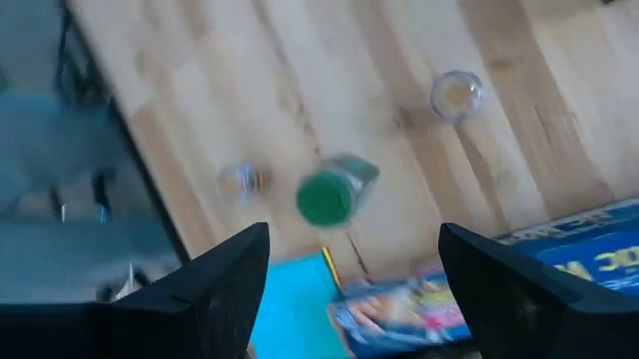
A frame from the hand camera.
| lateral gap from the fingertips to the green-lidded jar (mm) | left by 6 |
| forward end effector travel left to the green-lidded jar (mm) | 127 |
